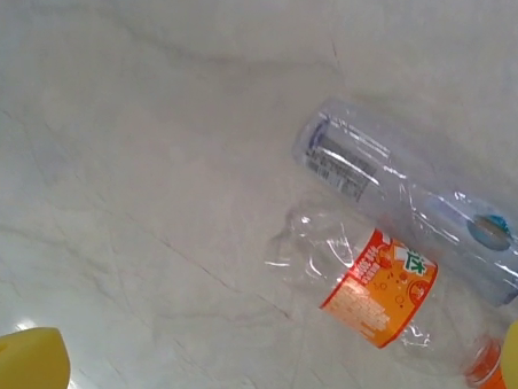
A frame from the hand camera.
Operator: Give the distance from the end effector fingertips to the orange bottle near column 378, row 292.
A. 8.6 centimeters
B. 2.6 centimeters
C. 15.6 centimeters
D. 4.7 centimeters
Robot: C
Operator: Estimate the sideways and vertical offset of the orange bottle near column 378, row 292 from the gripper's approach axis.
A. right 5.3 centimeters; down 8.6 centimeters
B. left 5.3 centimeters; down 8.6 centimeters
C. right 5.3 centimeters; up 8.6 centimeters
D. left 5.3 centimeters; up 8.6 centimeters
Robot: A
